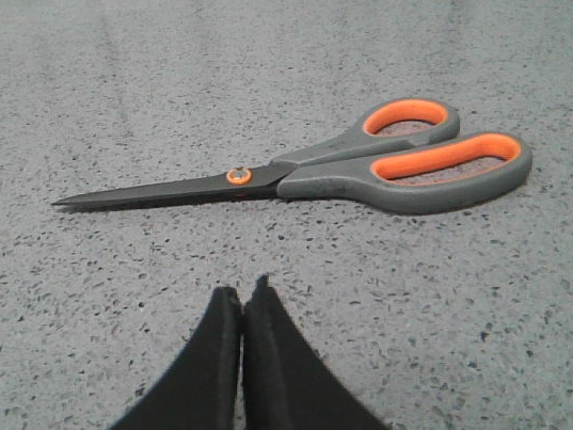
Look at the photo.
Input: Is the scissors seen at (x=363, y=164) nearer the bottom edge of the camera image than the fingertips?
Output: no
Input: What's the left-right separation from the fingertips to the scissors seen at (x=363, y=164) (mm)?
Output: right: 52mm
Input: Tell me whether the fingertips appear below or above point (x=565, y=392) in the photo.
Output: above
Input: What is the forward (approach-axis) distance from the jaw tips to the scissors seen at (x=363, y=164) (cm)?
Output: roughly 11.0cm
